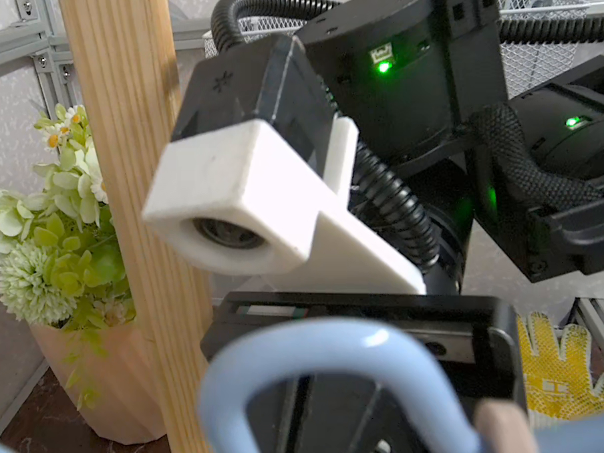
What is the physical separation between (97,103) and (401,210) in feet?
0.500

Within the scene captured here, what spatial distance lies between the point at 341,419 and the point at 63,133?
322 mm

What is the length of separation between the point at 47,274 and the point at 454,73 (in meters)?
0.279

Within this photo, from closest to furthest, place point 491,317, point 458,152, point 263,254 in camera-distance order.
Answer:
point 263,254 → point 491,317 → point 458,152

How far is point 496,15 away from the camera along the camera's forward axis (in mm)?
181

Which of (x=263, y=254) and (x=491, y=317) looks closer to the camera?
(x=263, y=254)

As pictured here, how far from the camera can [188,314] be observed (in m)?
0.266

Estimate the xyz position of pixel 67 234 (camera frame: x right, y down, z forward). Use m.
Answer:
(-0.174, 0.006, 0.307)

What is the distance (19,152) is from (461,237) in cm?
58.1

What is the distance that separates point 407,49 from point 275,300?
96 mm

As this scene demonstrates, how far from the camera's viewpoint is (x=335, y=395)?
0.429ft

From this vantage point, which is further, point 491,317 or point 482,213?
point 482,213

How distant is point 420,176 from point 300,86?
0.328 feet

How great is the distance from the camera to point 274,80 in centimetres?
10.0

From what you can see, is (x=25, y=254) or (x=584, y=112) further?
(x=25, y=254)

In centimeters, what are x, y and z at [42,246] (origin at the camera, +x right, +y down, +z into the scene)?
(-19.3, 1.4, 30.4)

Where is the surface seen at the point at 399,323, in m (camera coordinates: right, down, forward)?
(0.029, 0.029, 0.148)

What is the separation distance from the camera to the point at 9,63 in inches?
20.86

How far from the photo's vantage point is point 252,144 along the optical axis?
9.2cm

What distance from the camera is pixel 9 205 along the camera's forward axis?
320 mm

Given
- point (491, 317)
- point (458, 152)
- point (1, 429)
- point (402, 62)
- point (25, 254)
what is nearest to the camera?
point (491, 317)

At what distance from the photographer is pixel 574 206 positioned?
0.663ft

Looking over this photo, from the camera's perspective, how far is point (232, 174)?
0.091 metres
